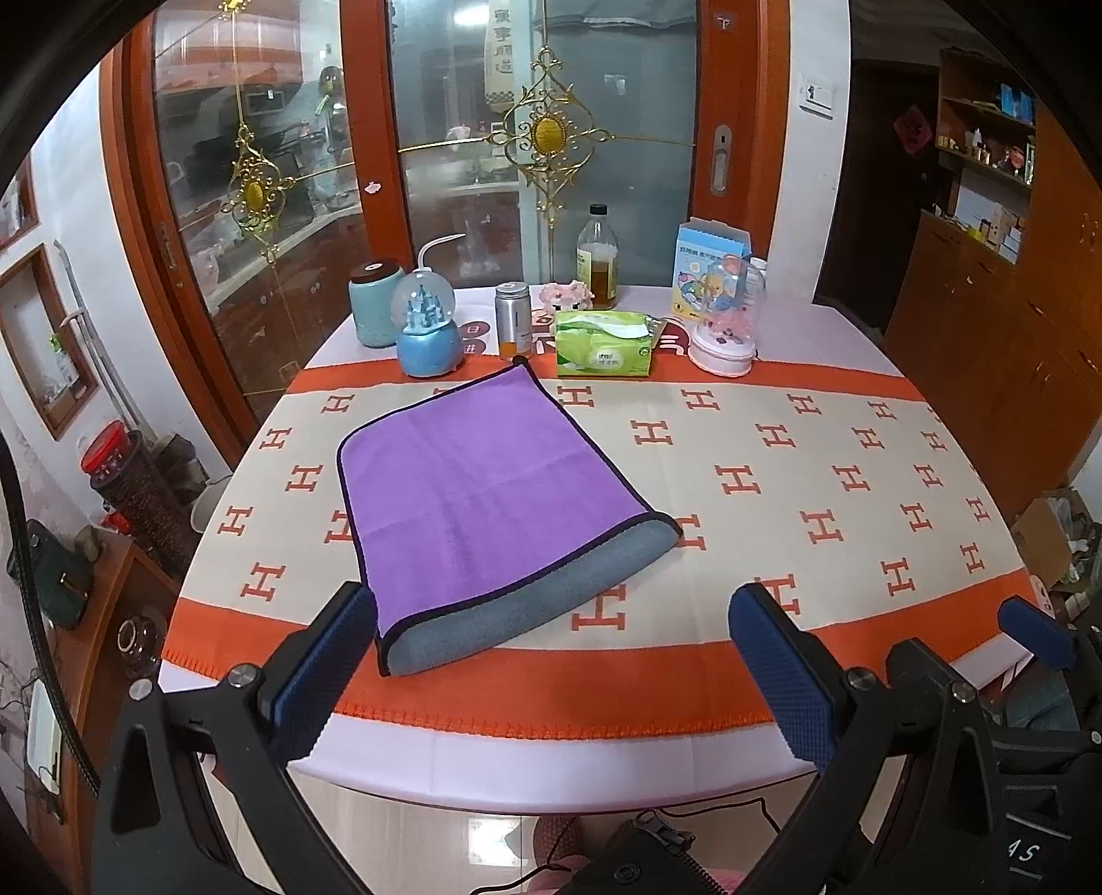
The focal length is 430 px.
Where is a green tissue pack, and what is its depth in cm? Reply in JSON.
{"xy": [603, 344], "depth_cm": 55.8}
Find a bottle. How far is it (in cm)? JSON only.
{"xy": [598, 258], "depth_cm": 68.0}
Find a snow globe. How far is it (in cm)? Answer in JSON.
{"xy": [428, 330], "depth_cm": 56.3}
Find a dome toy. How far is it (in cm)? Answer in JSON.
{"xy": [727, 317], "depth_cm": 55.6}
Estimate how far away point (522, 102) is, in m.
0.590
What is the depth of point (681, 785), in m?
0.245
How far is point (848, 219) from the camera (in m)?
2.340
